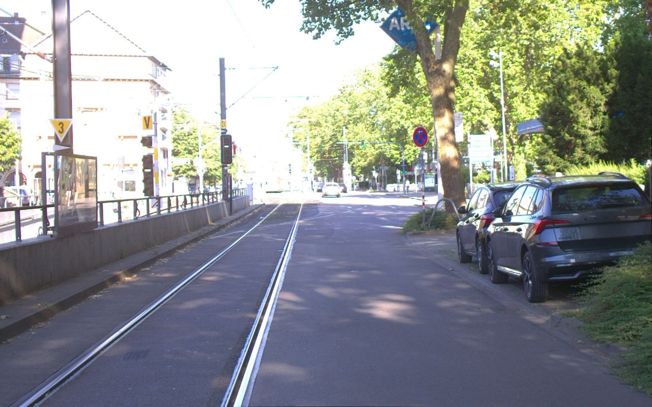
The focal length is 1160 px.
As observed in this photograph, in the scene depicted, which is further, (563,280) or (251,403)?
(563,280)

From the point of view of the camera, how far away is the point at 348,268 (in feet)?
64.0

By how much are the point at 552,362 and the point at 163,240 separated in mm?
17751

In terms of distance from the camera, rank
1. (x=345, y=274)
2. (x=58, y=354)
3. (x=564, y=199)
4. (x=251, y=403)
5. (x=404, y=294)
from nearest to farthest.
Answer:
1. (x=251, y=403)
2. (x=58, y=354)
3. (x=564, y=199)
4. (x=404, y=294)
5. (x=345, y=274)

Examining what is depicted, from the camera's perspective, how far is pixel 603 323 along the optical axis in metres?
10.6

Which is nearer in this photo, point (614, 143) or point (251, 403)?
point (251, 403)

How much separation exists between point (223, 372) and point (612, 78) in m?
36.8

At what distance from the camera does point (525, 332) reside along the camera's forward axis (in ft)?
37.3

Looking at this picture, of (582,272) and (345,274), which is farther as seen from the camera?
(345,274)

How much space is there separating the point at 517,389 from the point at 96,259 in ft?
37.1

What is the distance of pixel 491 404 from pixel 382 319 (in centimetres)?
483

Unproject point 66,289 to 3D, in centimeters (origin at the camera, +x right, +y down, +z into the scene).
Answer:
(-331, 115, 1493)

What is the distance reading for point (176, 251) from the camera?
2416cm

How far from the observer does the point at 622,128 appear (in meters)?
42.8

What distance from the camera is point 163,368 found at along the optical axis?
30.4 feet

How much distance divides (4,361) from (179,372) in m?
1.75

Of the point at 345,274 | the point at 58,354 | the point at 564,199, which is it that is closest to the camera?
the point at 58,354

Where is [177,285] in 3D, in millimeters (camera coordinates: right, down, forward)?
(-2134, 1251, 16953)

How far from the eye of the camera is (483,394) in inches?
320

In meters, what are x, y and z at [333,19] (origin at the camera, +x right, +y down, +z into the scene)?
(0.29, -5.50, 35.70)

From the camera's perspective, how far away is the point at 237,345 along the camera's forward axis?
1053 cm

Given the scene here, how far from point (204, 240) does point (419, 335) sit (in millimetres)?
17915

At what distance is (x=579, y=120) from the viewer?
4447 centimetres
